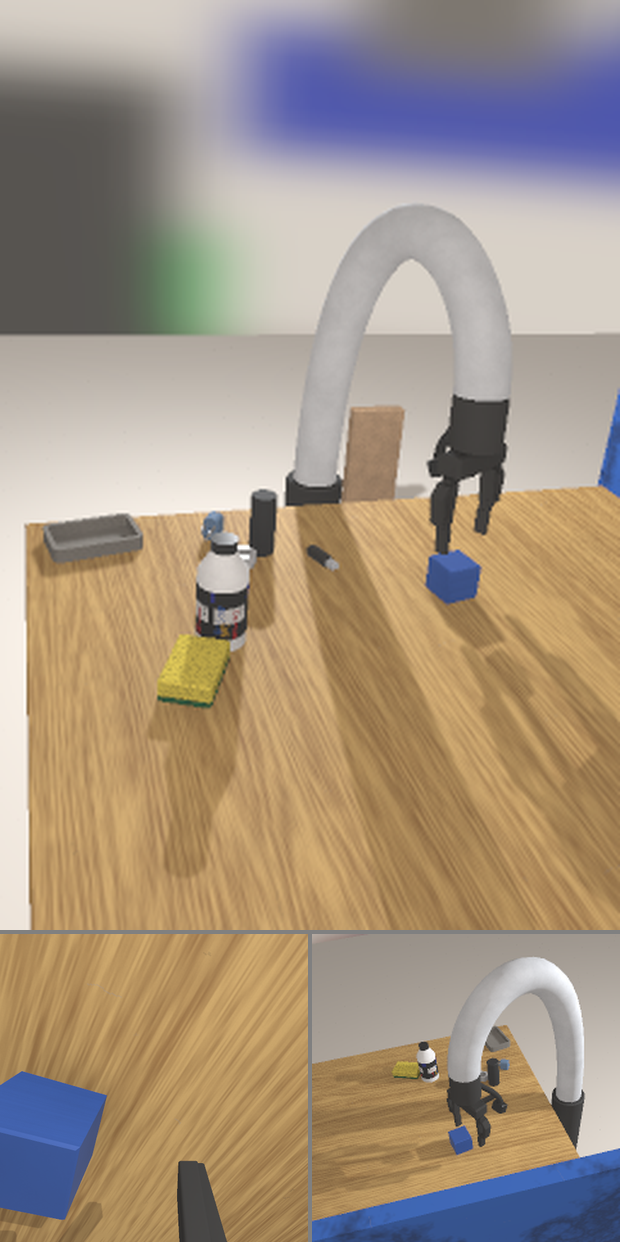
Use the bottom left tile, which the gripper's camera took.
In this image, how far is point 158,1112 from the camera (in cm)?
13.9

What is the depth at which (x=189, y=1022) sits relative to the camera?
0.115 metres

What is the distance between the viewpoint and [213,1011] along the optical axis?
112 millimetres

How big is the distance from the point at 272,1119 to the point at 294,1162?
0.041 metres

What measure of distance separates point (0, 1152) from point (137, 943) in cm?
10.4

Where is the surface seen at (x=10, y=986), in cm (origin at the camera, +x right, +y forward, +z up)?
(-6.6, 11.4, 4.8)

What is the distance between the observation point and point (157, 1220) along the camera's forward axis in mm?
183

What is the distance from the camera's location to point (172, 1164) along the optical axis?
0.513 ft

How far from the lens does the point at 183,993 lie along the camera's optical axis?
0.358 ft

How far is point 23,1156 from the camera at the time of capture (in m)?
0.097

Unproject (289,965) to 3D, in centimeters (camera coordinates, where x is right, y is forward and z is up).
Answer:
(6.2, 10.0, 5.6)

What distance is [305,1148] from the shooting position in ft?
0.474

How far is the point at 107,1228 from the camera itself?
0.624 feet

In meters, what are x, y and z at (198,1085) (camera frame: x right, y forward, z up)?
(0.026, 0.130, 0.001)
